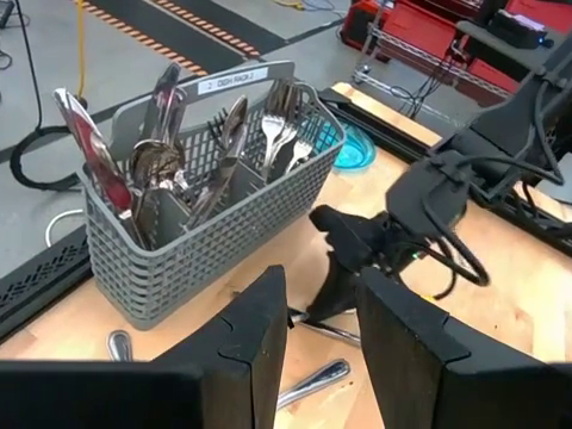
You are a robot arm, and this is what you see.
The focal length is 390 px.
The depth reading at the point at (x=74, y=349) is 36 centimeters.
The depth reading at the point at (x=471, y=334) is 7 centimeters.
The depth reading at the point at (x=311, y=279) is 49 centimeters.
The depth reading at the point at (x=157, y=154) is 33 centimeters.
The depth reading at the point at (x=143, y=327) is 38 centimeters.
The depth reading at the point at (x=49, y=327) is 36 centimeters.
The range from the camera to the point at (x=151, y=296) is 34 centimeters.
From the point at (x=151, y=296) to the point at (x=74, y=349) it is 10 centimeters.
